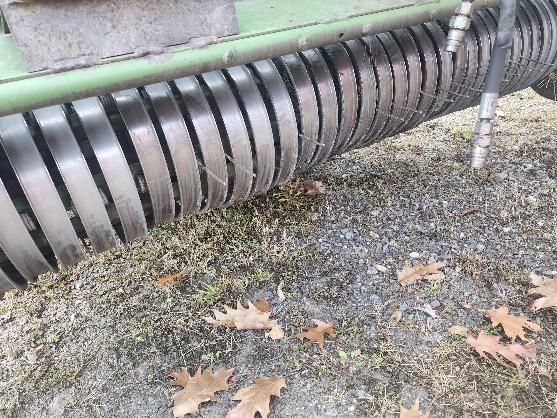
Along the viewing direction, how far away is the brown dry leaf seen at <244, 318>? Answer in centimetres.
95.9
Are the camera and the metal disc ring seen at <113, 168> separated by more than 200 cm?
no
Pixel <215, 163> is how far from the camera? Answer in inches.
35.9
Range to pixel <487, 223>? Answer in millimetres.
1134
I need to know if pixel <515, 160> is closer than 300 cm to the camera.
yes
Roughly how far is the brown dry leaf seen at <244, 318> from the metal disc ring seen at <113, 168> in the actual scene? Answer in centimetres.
37.4
